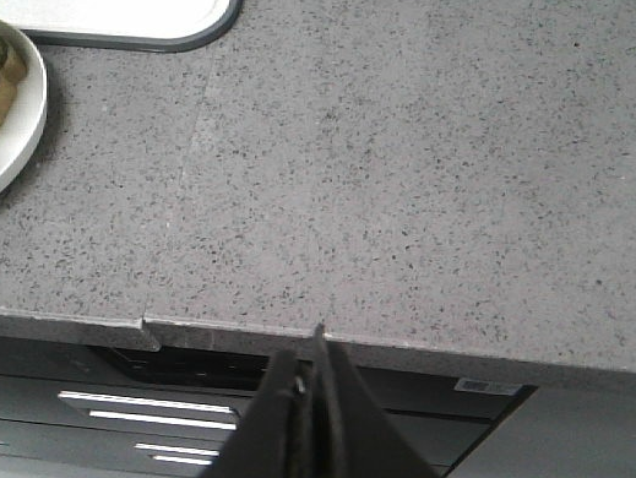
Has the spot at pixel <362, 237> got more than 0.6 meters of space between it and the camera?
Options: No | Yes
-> No
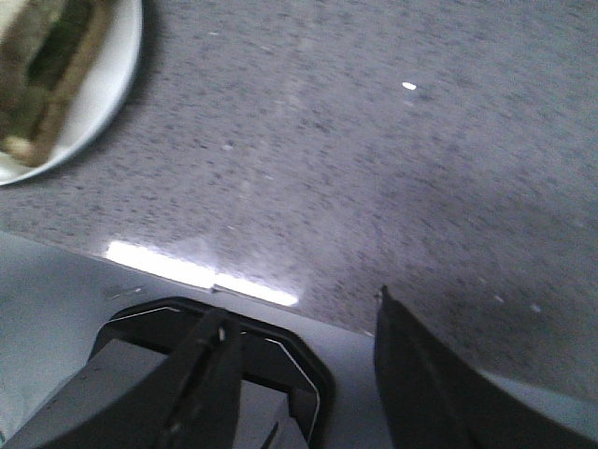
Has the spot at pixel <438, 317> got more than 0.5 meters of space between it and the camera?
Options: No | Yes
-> No
